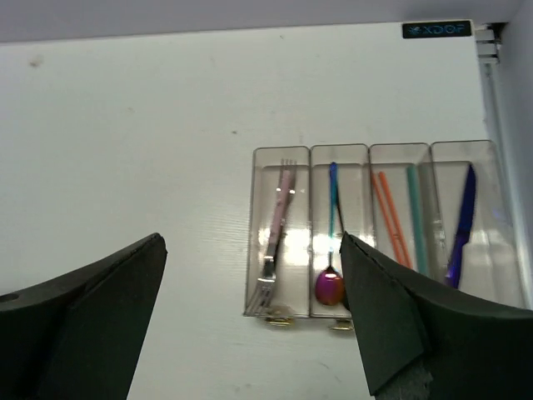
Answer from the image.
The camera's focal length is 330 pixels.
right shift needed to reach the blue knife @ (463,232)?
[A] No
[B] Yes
B

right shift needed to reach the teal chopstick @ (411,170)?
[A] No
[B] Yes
B

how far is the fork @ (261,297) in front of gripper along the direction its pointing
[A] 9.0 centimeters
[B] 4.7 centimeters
A

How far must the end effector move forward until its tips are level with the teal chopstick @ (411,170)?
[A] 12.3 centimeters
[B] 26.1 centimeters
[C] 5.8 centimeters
B

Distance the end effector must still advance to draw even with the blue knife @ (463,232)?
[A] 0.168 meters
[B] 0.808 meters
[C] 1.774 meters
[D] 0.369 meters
A

